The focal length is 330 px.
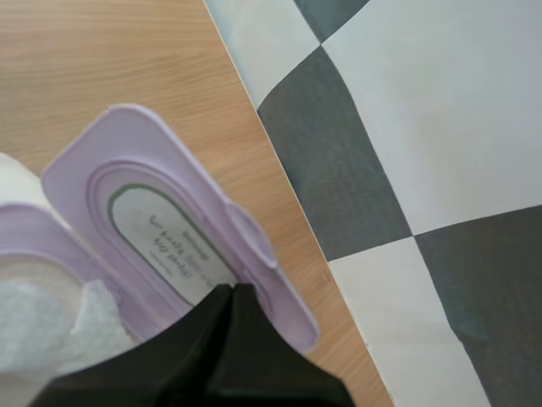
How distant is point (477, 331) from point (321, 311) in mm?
112

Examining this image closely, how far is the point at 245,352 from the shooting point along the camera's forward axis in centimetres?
6.7

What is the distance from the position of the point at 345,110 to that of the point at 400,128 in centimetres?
4.6

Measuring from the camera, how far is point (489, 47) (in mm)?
154

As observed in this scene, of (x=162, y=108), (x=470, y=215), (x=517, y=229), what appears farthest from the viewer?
(x=162, y=108)

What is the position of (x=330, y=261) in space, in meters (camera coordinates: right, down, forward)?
(0.051, 0.048, 0.290)

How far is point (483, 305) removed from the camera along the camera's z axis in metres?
0.194

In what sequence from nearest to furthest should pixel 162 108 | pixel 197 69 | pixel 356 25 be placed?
pixel 356 25, pixel 162 108, pixel 197 69

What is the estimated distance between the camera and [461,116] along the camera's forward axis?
0.175 metres

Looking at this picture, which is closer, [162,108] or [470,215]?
[470,215]

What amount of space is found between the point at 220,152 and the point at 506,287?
0.213 metres

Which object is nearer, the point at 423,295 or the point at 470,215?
the point at 470,215

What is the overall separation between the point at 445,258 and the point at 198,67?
246 mm

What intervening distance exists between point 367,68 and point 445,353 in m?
0.205

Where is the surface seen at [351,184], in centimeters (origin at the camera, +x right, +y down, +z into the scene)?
(6.1, -1.7, 25.5)

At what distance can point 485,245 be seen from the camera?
0.595ft

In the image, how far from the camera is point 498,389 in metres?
0.201

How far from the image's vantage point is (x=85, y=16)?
0.248 meters

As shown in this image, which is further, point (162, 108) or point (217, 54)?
point (217, 54)

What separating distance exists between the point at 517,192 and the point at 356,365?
0.617 ft

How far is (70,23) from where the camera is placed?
0.241 m

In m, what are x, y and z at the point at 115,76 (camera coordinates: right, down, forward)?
(-0.119, -0.098, 0.245)

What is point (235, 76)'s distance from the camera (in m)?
0.303
